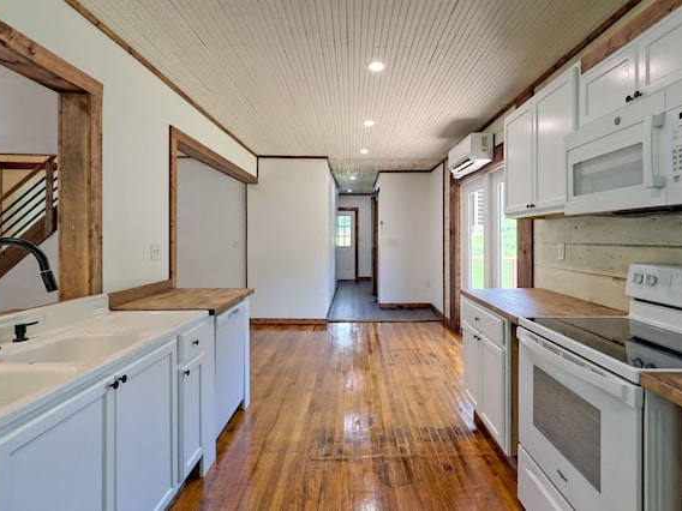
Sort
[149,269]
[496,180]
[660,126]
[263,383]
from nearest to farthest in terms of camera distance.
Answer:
1. [660,126]
2. [149,269]
3. [263,383]
4. [496,180]

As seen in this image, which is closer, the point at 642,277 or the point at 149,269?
the point at 642,277

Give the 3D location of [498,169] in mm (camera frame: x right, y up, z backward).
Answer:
(1660, 904, -3873)

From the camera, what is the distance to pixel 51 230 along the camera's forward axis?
369 cm

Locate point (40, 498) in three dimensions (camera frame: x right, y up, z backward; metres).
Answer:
(-0.77, -0.62, -0.92)

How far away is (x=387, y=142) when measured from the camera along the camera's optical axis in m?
4.67

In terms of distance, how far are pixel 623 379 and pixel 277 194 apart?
191 inches

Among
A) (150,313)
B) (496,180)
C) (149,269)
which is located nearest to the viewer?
(150,313)

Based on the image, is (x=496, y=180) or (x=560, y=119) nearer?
(x=560, y=119)

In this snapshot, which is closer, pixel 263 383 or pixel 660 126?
pixel 660 126

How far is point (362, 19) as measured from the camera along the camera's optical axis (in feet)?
6.80

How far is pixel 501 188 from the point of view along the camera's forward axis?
13.0ft

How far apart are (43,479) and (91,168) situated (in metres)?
1.54

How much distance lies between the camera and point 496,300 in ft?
7.34

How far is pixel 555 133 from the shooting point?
2.09 m

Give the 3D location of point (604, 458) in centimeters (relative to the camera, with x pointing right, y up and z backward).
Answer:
(84, -65, -119)

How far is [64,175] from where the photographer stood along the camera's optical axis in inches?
75.1

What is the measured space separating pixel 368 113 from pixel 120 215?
8.03 ft

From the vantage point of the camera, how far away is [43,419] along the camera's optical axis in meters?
0.93

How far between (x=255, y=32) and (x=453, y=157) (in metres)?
2.96

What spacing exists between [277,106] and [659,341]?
10.5 feet

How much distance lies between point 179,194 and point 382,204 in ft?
10.9

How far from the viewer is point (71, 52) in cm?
179
